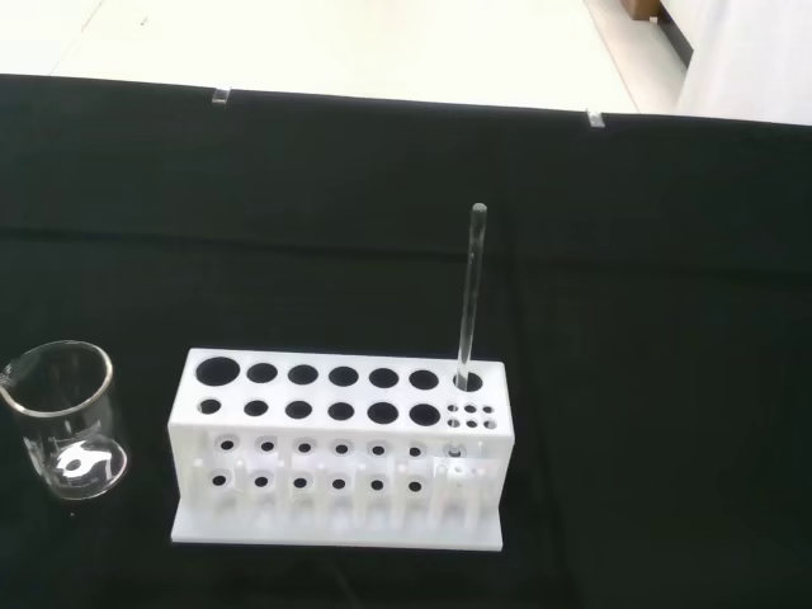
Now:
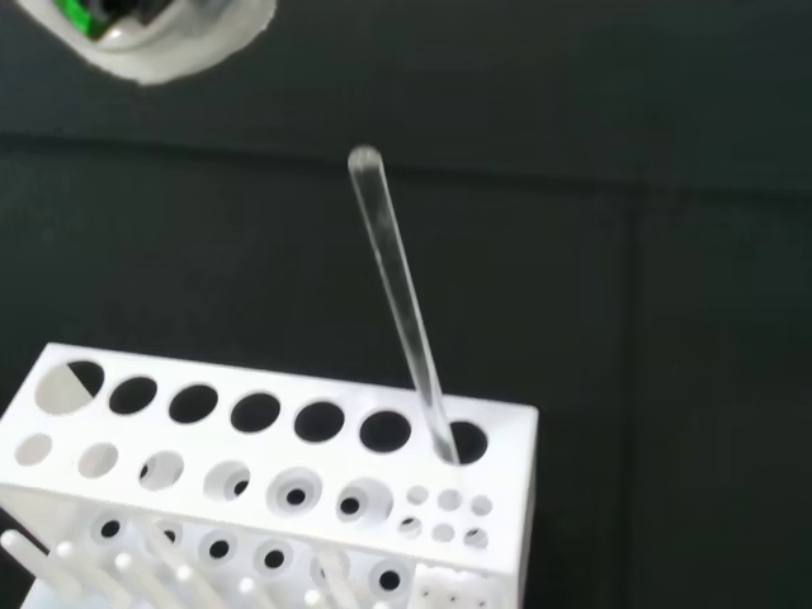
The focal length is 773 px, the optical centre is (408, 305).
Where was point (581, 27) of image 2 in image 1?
[449, 162]
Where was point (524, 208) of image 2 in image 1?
[441, 274]
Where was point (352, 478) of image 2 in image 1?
[413, 404]
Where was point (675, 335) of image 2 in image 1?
[548, 343]
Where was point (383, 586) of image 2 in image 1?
[412, 489]
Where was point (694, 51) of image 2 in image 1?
[524, 179]
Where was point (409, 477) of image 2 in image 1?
[445, 401]
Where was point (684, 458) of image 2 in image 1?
[567, 407]
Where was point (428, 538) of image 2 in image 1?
[465, 426]
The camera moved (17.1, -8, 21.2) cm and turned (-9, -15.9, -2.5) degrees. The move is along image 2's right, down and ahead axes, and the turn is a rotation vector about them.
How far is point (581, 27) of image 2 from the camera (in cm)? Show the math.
Match in image 1: (449, 162)
Lens distortion: small
Corrected for the turn = (449, 162) rotated by (9, 15.9, 2.5) degrees = (691, 25)
Shift in x = 691 - 581 = 110 px
Pixels from centre = 691 - 408 = 283 px
Depth = (focal length * move right - pixels from centre * move ahead) / shift = (773 * 17.1 - 283 * 21.2) / 110 = (13218.3 - 5999.6) / 110 = 7218.7 / 110 = 65.6 cm
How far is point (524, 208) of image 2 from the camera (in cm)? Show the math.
Match in image 1: (441, 274)
Lens distortion: small
Corrected for the turn = (441, 274) rotated by (9, 15.9, 2.5) degrees = (672, 151)
Shift in x = 672 - 524 = 148 px
Pixels from centre = 672 - 408 = 264 px
Depth = (focal length * move right - pixels from centre * move ahead) / shift = (773 * 17.1 - 264 * 21.2) / 148 = (13218.3 - 5596.8) / 148 = 7621.5 / 148 = 51.5 cm
